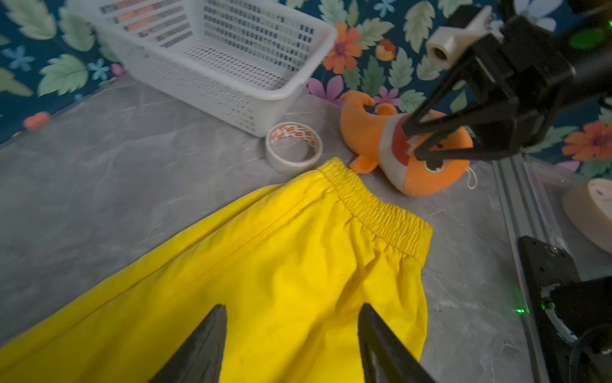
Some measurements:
**Question:** If a box is put right beside the tape roll at (287, 129) on its left-hand side in the picture, is it horizontally closer to the waistband at (394, 224) than the tape roll at (287, 129) is?
**Answer:** no

**Question:** To approach the waistband at (394, 224) from its side facing toward the gripper, should you come in from the right or left, in the camera's view?
**Answer:** left

